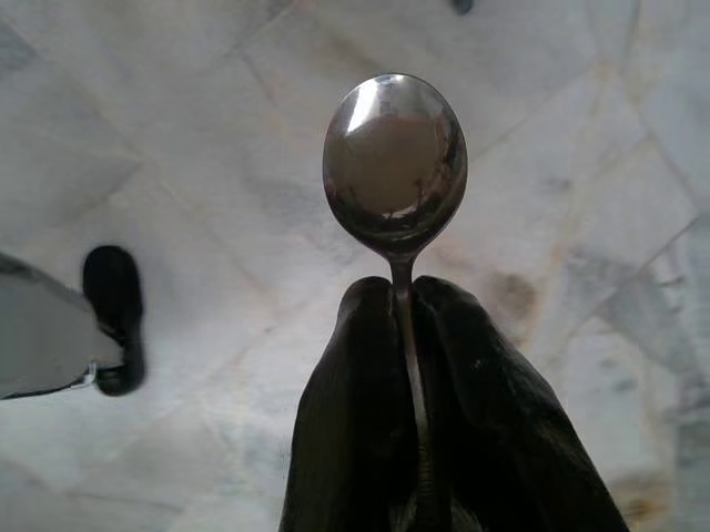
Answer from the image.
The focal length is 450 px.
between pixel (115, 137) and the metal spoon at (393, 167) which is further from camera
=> Pixel (115, 137)
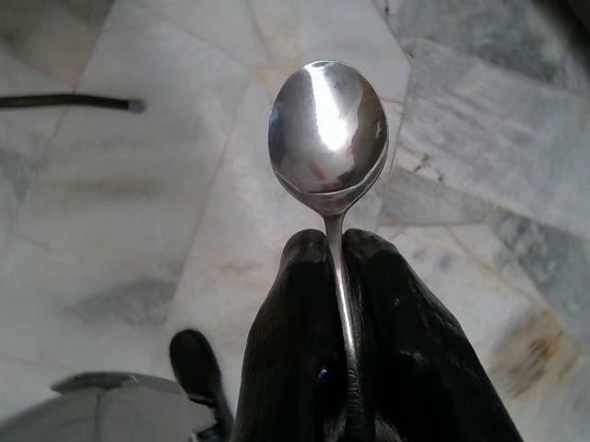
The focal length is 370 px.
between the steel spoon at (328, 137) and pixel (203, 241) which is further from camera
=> Pixel (203, 241)
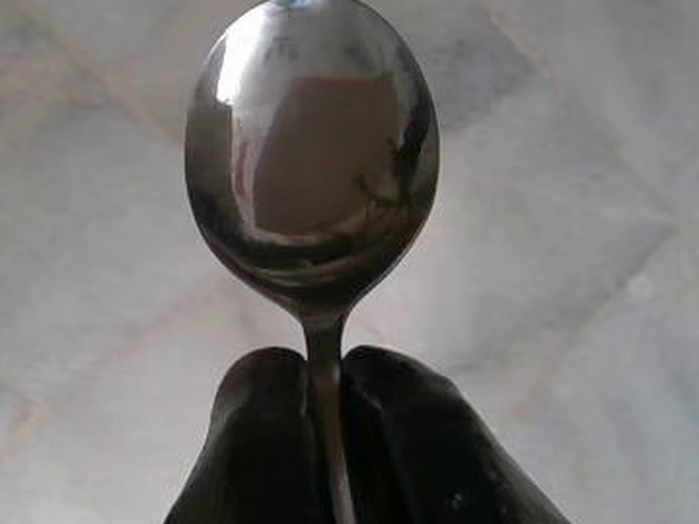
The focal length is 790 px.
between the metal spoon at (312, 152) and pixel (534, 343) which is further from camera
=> Pixel (534, 343)
